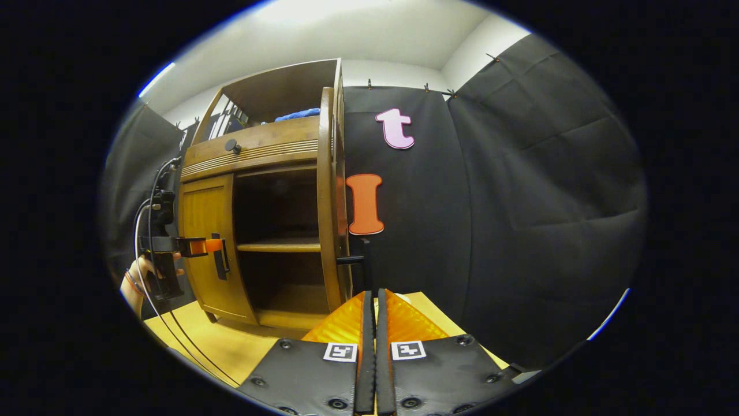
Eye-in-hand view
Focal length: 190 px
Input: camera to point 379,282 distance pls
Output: 93.7 cm
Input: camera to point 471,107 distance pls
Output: 84.1 cm
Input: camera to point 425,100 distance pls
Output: 99.8 cm
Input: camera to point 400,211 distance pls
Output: 93.6 cm
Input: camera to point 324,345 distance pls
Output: 6.3 cm
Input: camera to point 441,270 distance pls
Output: 92.0 cm
